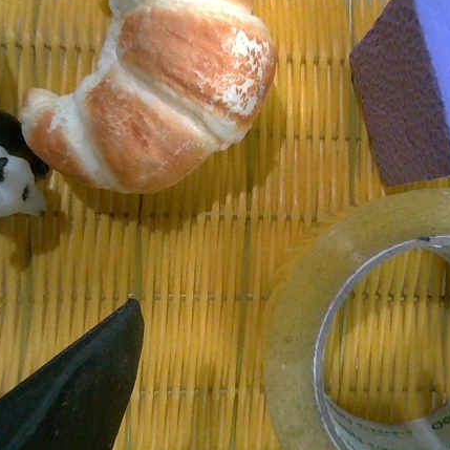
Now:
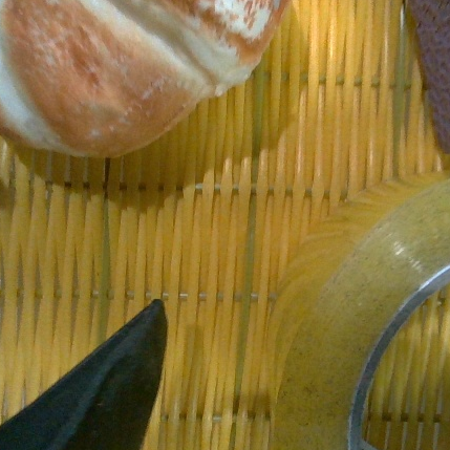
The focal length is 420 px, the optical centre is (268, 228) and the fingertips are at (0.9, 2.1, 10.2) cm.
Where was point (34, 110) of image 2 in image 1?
[102, 163]
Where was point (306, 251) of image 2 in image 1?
[287, 259]
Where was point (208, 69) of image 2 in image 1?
[217, 134]
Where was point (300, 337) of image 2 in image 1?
[280, 305]
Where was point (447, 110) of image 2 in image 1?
[384, 156]
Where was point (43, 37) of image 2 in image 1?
[114, 118]
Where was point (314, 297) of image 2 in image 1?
[288, 280]
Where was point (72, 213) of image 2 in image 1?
[114, 235]
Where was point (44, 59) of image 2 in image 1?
[114, 132]
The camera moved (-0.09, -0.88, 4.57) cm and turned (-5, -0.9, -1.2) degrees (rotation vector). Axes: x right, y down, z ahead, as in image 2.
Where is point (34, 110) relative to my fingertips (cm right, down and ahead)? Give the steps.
Match in image 1: (102, 163)
Lens distortion: small
With the camera's turn undone = (102, 163) rotated by (5, 0.9, 1.2) degrees = (108, 122)
Parallax in x = 108 - 34 = 74 px
Pixels from centre = 108 - 268 = -160 px
Depth = (focal length * move right - pixels from centre * move ahead) / parallax = (420 * (-0.09) - (-160) * 4.57) / 74 = (-37.8 - (-731.2)) / 74 = 693.4 / 74 = 9.4 cm
Right of the camera = (x - centre x) * depth / focal length = (34 - 268) * 9.4 / 420 = -5.2 cm
Down from the camera = (y - centre y) * depth / focal length = (110 - 228) * 9.4 / 420 = -2.6 cm
From the fingertips = (right, down, depth) - fingertips = (-5.2, -2.6, 9.4) - (0.9, 2.1, 10.2) = (-6.1, -4.7, -0.8) cm
Is that point where the fingertips would close? no
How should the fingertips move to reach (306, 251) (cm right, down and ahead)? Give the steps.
Match in image 1: (287, 259)
Lens distortion: small
With the camera's turn undone = (287, 259) rotated by (5, 0.9, 1.2) degrees = (293, 223)
Parallax in y = 223 - 251 = -28 px
Pixels from centre = 223 - 228 = -5 px
Depth = (focal length * move down - pixels from centre * move ahead) / parallax = (420 * (-0.88) - (-5) * 4.57) / (-28) = (-369.6 - (-22.85)) / (-28) = -346.75 / (-28) = 12.4 cm
Right of the camera = (x - centre x) * depth / focal length = (306 - 268) * 12.4 / 420 = 1.1 cm
Down from the camera = (y - centre y) * depth / focal length = (251 - 228) * 12.4 / 420 = 0.7 cm
From the fingertips = (right, down, depth) - fingertips = (1.1, 0.7, 12.4) - (0.9, 2.1, 10.2) = (0.2, -1.4, 2.2) cm
Is that point where the fingertips would close? no
